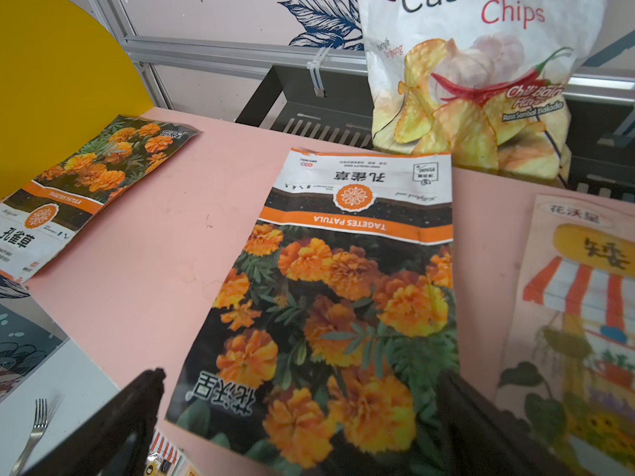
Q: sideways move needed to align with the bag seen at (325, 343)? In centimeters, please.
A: right by 1.2
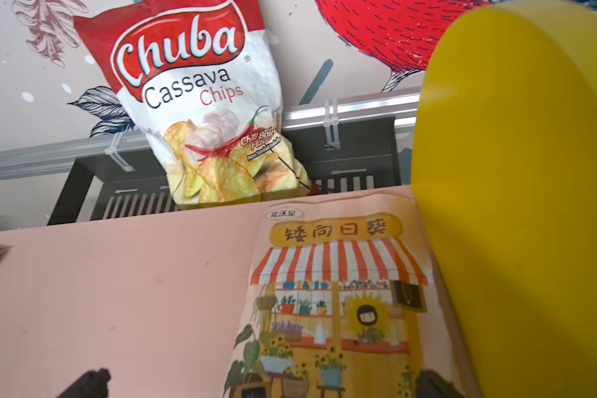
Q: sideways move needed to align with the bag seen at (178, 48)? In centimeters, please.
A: left by 7.6
